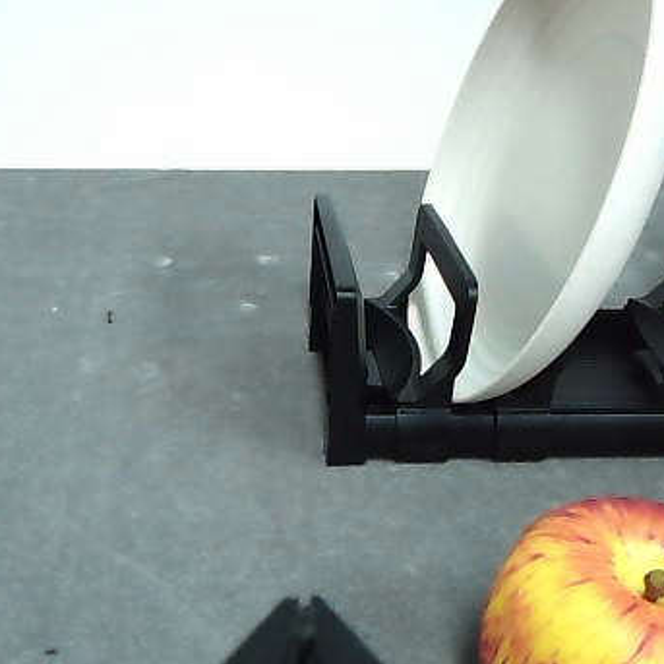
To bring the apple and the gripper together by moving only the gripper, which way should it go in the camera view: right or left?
right

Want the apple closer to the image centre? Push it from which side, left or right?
right

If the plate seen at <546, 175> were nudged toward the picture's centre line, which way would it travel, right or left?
left

